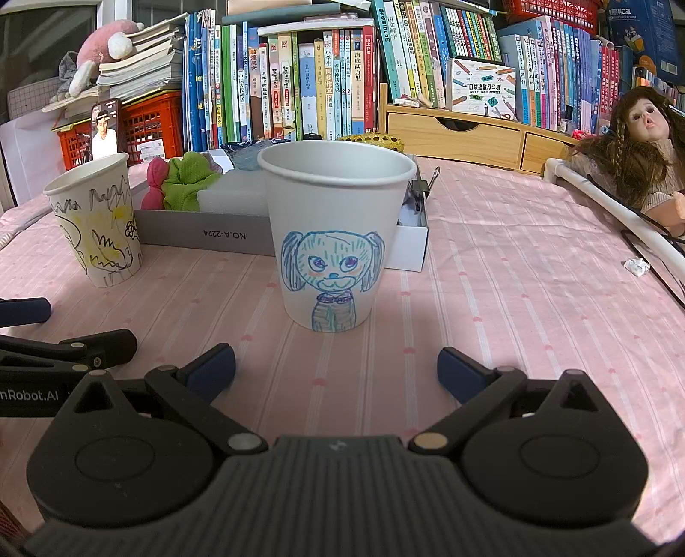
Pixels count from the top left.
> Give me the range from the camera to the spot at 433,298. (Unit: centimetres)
19.8
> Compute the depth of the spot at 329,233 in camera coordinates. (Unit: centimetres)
13.6
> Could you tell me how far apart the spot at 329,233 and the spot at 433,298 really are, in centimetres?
9.6
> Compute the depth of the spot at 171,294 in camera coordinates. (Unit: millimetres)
197
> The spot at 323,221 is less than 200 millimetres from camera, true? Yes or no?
Yes.
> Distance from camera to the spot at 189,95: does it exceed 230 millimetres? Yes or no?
Yes.
